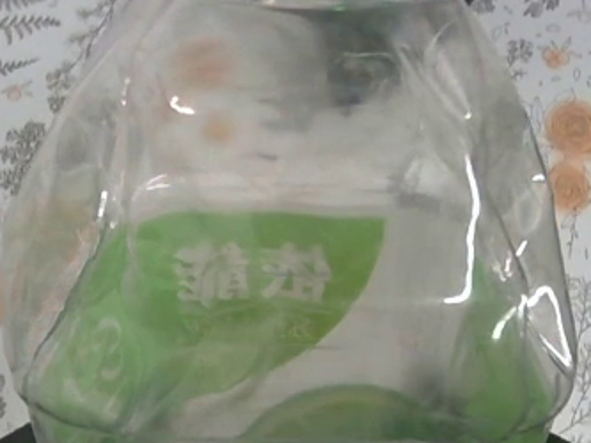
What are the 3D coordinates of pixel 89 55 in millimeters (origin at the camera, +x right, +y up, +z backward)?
(-128, 102, -437)

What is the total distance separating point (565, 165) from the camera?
0.430 m

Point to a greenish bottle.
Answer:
(288, 296)

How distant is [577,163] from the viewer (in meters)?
0.431

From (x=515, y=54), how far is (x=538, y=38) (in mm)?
21

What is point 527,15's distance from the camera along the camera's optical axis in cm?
47.1

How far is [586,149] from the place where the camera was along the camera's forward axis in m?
0.436

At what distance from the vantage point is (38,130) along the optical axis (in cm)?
41.6

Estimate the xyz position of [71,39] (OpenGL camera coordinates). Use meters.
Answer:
(-0.140, 0.113, -0.441)

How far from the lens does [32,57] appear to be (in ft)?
1.426

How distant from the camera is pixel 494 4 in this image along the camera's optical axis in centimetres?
47.2

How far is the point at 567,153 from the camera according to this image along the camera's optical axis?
0.434 m
